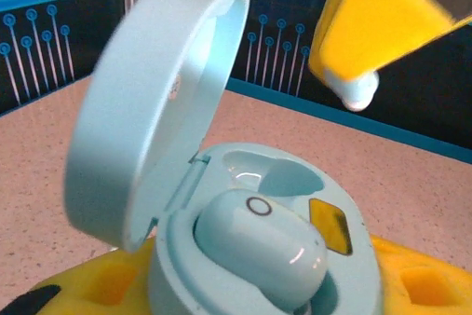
In comparison with the seated earbud, is the lid positioned left or right in the photo? Answer: left
I need the case at (354, 297) at the seated earbud. Do I move it left or right in the picture? Answer: left
Does the seated earbud measure under 3 centimetres across? Answer: Yes
If someone slid the lid over to the seated earbud, would it travel up or down in the frame? Answer: down
